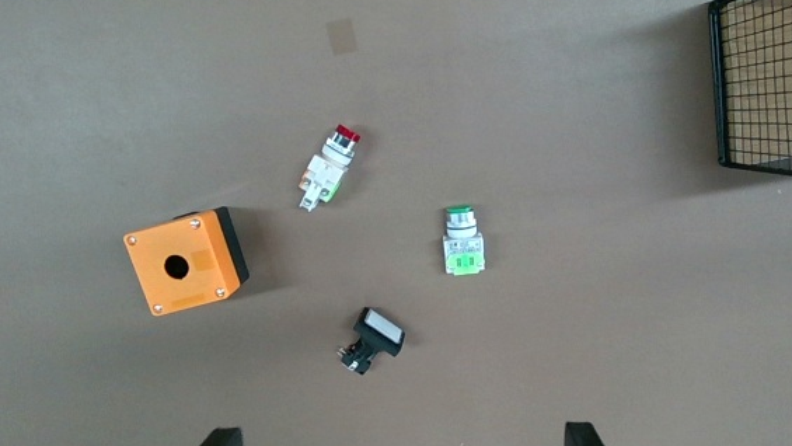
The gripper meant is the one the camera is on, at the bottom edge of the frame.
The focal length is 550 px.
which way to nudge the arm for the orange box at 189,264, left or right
left
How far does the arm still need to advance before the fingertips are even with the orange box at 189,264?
30.9 centimeters
